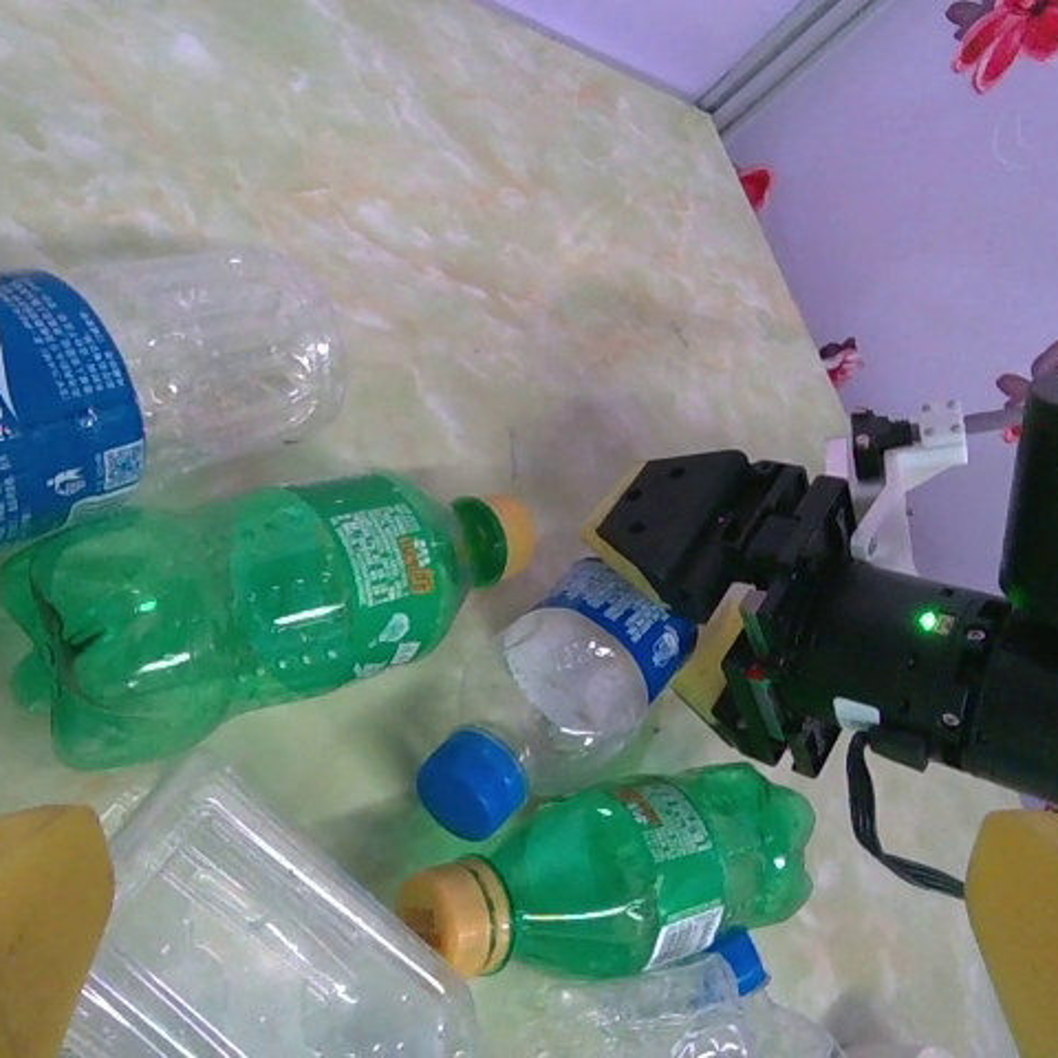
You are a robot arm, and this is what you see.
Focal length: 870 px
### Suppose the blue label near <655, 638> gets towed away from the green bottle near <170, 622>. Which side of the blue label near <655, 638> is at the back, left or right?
Left.

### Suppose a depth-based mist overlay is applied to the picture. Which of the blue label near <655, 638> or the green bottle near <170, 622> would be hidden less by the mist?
The green bottle.

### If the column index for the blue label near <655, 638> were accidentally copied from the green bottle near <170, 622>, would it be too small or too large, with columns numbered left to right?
Too small.

